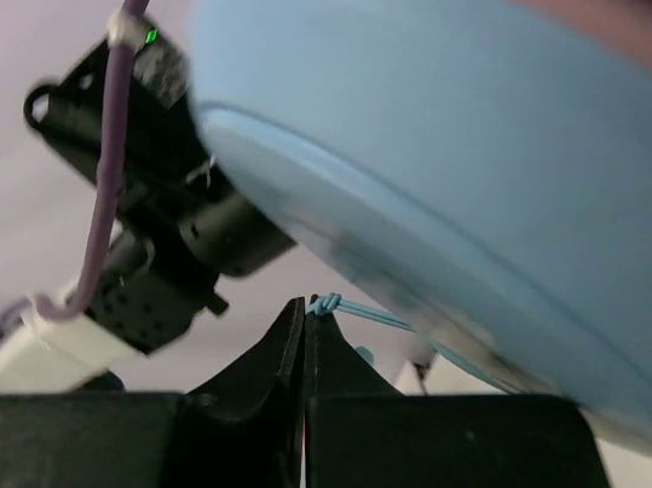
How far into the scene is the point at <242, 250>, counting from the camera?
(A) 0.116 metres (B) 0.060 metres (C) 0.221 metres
C
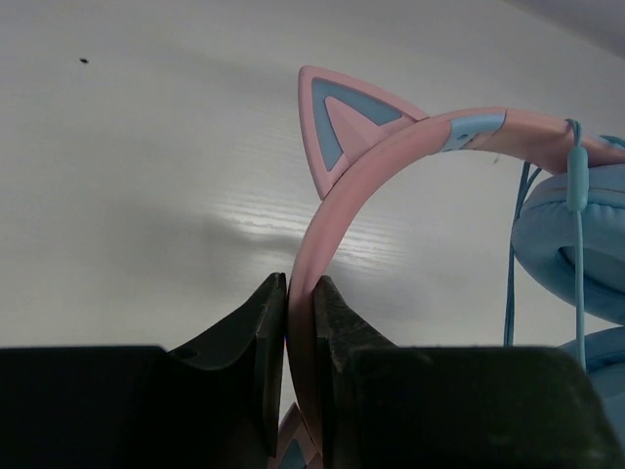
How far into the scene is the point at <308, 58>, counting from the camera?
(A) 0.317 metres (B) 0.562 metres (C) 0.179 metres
A
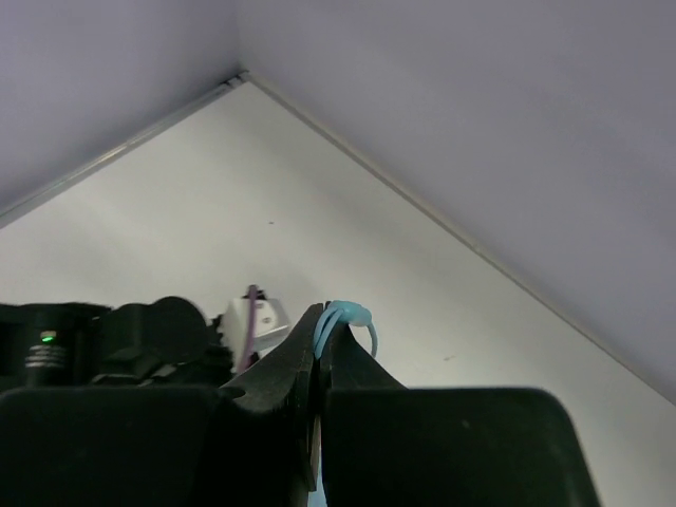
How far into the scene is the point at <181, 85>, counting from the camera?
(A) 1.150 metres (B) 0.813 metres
B
